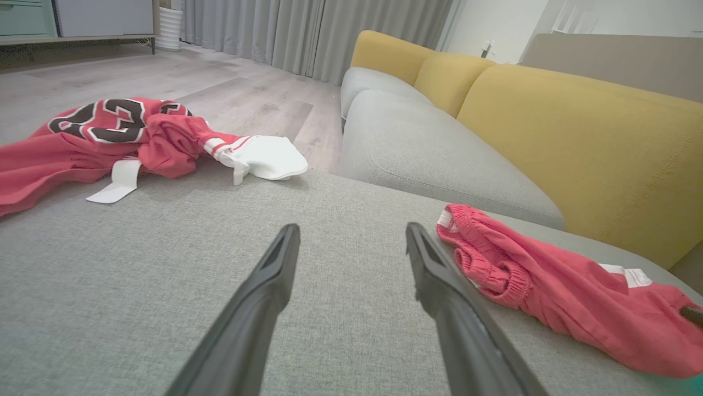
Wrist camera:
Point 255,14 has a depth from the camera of 302.2 cm.
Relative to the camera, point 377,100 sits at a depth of 115.9 cm.
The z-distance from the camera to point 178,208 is 25.4 cm.
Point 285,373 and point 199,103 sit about 181.0 cm from each other.
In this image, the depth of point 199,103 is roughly 156.9 cm.
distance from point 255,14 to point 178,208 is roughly 369.8 cm
